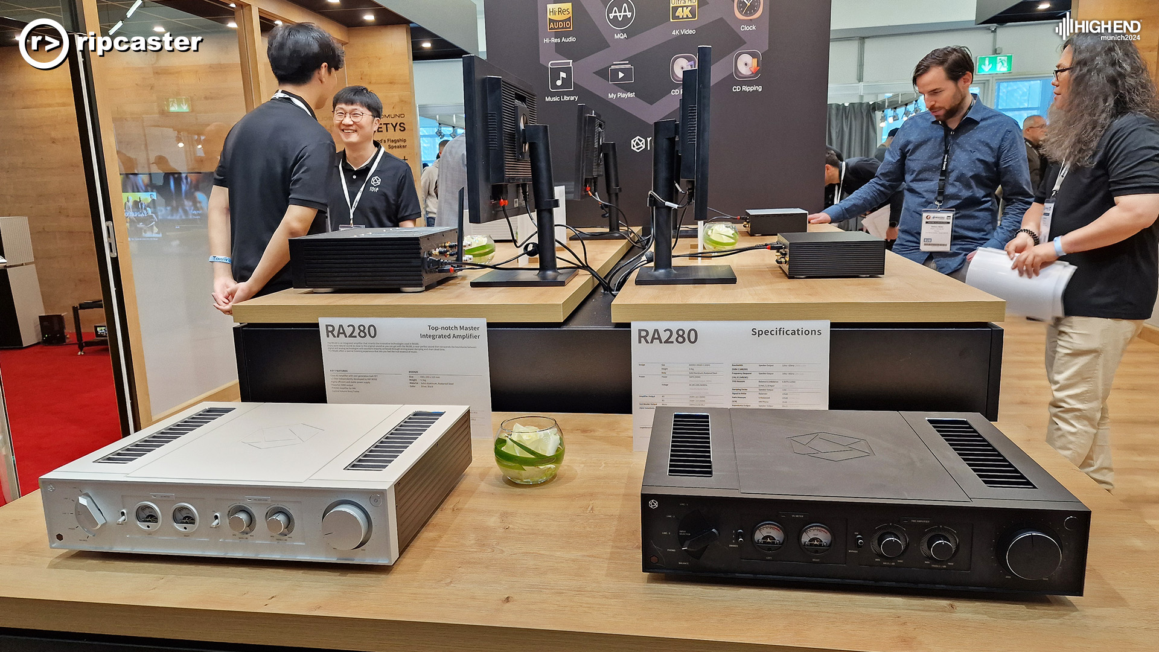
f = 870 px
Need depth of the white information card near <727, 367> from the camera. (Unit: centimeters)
That's 127.4 cm.

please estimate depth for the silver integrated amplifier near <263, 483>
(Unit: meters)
The depth is 0.968 m.

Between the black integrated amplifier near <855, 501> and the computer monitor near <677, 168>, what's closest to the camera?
It looks like the black integrated amplifier is nearer.

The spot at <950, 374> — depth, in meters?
It's roughly 1.284 m from the lens.

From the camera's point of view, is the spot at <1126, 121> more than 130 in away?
Nope

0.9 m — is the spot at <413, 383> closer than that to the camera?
Nope

